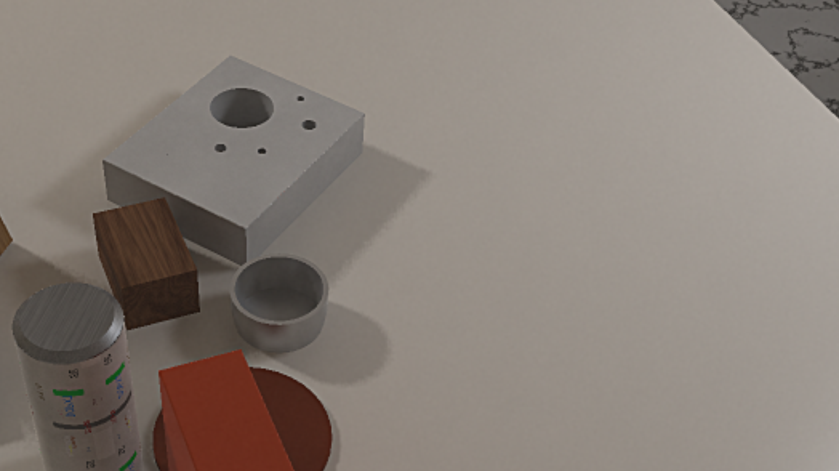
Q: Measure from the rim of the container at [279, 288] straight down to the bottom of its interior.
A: About 0.026 m.
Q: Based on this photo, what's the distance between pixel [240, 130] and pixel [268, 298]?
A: About 0.133 m.
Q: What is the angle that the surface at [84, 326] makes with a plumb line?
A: About 90°.
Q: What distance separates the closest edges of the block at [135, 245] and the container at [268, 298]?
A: About 0.020 m.
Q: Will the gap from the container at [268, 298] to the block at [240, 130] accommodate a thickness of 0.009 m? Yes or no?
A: Yes.
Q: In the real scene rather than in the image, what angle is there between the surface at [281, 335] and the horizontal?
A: About 87°.
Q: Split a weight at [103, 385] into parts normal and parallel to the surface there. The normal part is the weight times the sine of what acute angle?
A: About 0°.
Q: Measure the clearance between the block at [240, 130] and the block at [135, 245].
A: About 0.007 m.
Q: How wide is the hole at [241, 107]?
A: About 0.045 m.
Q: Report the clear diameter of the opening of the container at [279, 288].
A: About 0.055 m.
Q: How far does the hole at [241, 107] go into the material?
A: About 0.030 m.
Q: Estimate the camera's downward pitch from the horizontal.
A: About 43°.
